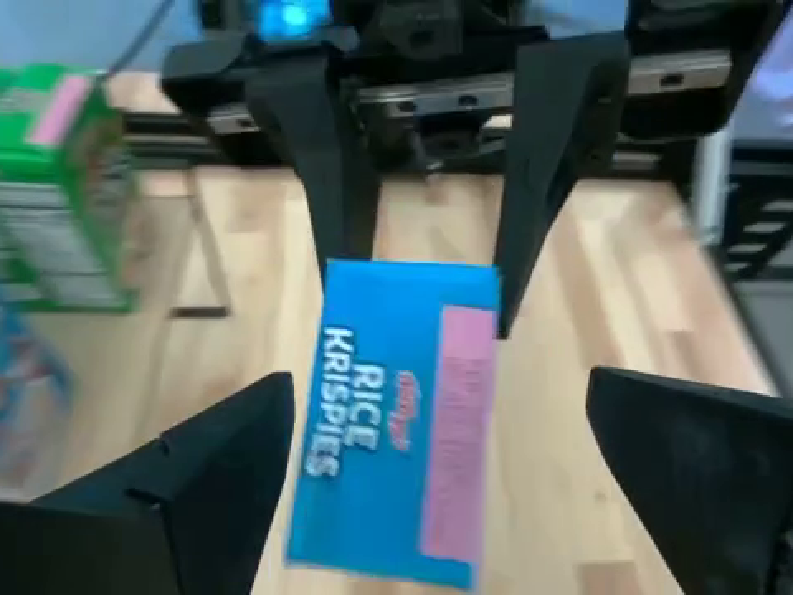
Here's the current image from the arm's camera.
<question>Select farther or closer: relative to the camera, which way must the blue cereal box near (392, 473) move to reach the green cereal box near (43, 162)?
[A] closer
[B] farther</question>
<answer>B</answer>
<question>State whether the green cereal box near (43, 162) appears to the right or left of the fingertips in the image.
[A] left
[B] right</question>
<answer>A</answer>
<question>is the blue cereal box near (392, 473) left or right of the green cereal box near (43, 162) in this picture?
[A] left
[B] right</question>
<answer>B</answer>
<question>In the wrist camera image, which vertical direction is the blue cereal box near (392, 473) from the green cereal box near (43, 162)? Select down or up.
[A] down
[B] up</question>
<answer>A</answer>
